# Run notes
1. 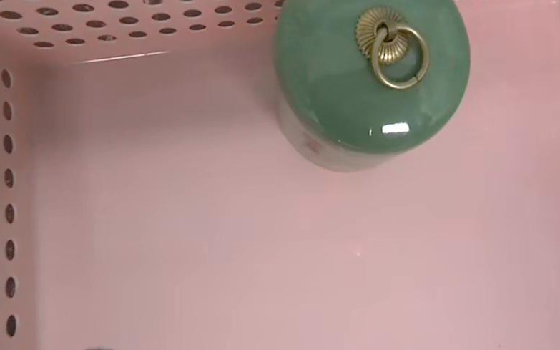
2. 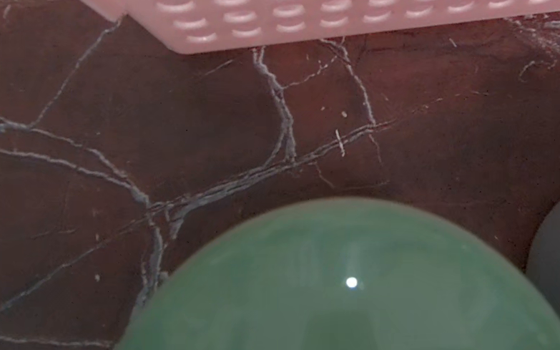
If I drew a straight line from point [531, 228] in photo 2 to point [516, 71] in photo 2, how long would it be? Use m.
0.055m
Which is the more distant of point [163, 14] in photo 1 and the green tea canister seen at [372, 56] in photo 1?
point [163, 14] in photo 1
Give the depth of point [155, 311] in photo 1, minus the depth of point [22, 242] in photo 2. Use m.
0.075m
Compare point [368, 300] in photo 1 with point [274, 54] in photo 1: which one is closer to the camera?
point [274, 54] in photo 1
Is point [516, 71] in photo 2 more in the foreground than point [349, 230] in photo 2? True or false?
false
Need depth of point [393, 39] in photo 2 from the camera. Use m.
0.176m
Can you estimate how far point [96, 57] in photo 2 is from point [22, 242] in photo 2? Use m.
0.064m
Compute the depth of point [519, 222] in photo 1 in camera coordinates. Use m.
0.261m
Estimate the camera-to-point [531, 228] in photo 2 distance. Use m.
0.170m
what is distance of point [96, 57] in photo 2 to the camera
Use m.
0.184m
